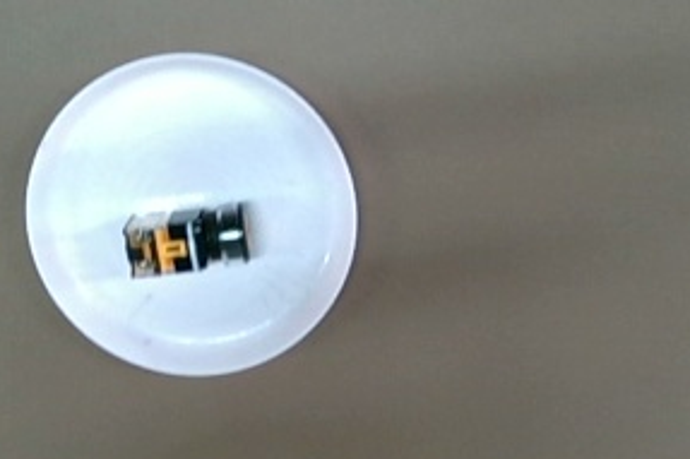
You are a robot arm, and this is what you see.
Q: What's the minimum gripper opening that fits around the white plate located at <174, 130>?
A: 18.3 cm.
